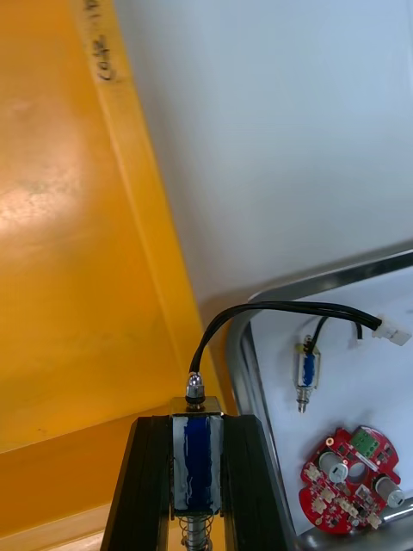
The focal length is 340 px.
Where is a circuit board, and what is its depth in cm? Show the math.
Location: (356, 502)
Edges: (324, 531), (372, 430)
Apparent size = sqrt((372 - 324)^2 + (531 - 430)^2) = 112 px
Actual size ≈ 9.2 cm
Depth = focal length * actual size / apparent size = 340 * 9.2 / 112 = 27.9 cm
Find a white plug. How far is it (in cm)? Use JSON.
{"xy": [387, 328], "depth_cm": 25.2}
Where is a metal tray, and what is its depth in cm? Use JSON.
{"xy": [241, 358], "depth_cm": 22.5}
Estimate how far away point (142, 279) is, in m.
0.224
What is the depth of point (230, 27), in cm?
20.1
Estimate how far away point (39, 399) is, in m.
0.233
